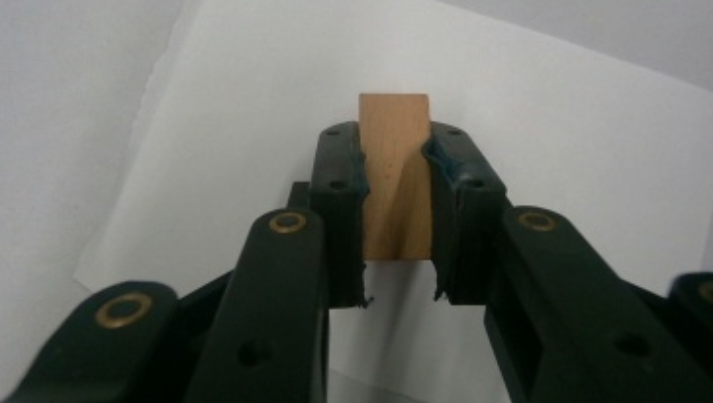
**Question:** distance camera the point at (102, 206)
(in millimetres)
**Answer:** 109

**Question:** The point at (335, 290) is it farther from camera than the point at (612, 94)?
**Answer:** No

**Question:** Give me the depth of the point at (18, 190). (in millimetres)
**Answer:** 110

**Question:** Which is farther from the spot the photo was taken from, the point at (463, 143) or the point at (194, 83)?
**Answer:** point at (194, 83)

**Question:** What's the 3D distance the point at (194, 83) to the point at (335, 290) in millimetres?
**Answer:** 69

